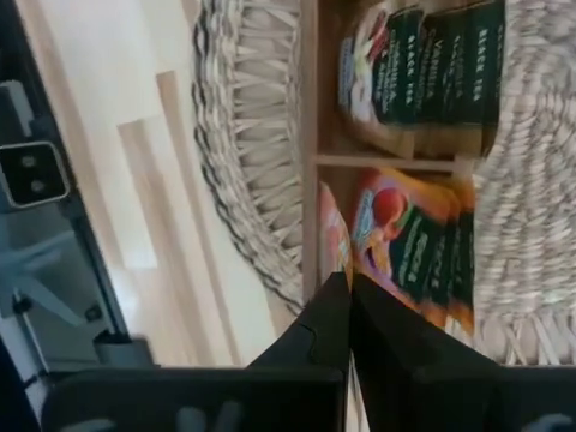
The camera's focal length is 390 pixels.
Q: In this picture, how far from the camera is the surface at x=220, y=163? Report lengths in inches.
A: Depth: 10.5 in.
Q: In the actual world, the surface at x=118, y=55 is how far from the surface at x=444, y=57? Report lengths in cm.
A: Roughly 22.1 cm in a straight line.
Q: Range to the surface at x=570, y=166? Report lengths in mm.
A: It's about 195 mm away.
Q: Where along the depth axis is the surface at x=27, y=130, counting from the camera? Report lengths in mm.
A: Somewhere near 295 mm.
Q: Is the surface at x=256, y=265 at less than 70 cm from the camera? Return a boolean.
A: True
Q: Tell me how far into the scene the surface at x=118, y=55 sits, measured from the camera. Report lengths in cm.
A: That's 27.0 cm.
